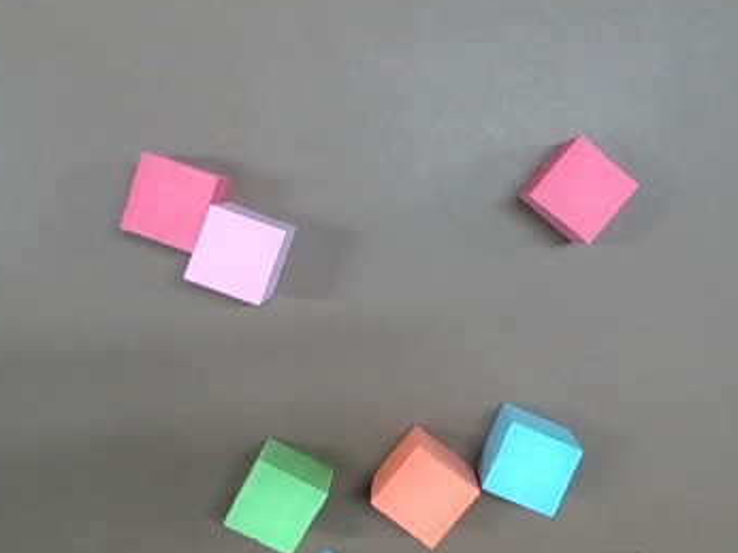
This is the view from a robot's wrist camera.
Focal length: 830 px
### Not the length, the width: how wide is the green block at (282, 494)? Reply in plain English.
The green block at (282, 494): about 2.3 inches.

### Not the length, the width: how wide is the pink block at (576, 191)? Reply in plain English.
The pink block at (576, 191): about 2.5 inches.

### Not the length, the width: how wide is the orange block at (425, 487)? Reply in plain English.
The orange block at (425, 487): about 2.7 inches.

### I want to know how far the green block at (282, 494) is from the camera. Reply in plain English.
The depth is 24.8 inches.

